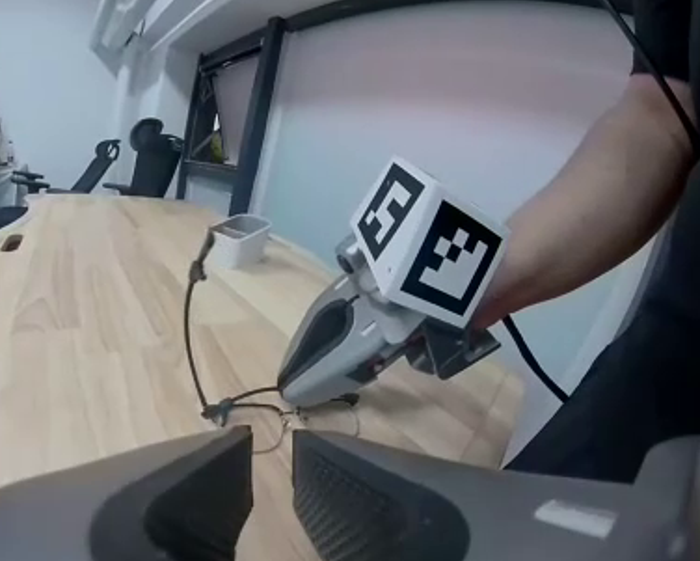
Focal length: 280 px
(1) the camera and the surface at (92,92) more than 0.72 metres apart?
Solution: yes
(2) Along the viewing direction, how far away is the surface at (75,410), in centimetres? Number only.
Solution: 13.0
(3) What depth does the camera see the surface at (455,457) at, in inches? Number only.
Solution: 9.8
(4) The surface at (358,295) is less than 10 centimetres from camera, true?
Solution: no
